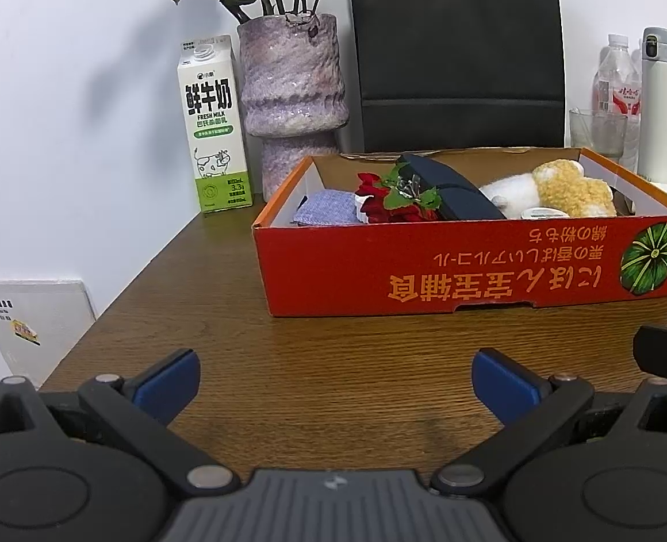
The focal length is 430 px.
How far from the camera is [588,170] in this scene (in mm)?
413

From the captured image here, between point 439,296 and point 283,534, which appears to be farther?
point 439,296

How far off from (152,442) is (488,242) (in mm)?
238

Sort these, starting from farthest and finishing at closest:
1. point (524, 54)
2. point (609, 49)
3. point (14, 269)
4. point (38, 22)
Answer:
point (14, 269)
point (38, 22)
point (609, 49)
point (524, 54)

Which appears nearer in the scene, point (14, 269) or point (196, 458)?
point (196, 458)

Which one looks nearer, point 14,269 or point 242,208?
point 242,208

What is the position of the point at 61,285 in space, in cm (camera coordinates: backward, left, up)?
(-77.7, 57.5, -3.9)

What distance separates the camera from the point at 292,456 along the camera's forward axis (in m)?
0.198

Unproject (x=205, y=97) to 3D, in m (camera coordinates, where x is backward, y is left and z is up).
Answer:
(-0.497, 0.163, 0.218)

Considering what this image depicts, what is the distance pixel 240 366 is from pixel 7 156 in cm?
77.9

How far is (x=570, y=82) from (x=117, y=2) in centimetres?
72.7

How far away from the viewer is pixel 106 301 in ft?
2.597

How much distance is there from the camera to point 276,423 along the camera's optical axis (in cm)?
22.0

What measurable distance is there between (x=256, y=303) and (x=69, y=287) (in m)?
0.658

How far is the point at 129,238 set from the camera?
71.9 centimetres

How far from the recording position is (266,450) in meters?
0.202

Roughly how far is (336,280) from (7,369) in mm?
1188

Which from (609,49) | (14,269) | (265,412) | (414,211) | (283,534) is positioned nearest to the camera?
(283,534)

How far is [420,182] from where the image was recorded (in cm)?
33.2

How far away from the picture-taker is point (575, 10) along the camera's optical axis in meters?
0.478

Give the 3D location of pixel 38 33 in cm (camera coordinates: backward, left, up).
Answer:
(-55.0, 53.9, 42.0)

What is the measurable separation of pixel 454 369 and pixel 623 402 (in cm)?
16.5

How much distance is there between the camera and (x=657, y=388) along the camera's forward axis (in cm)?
7.9
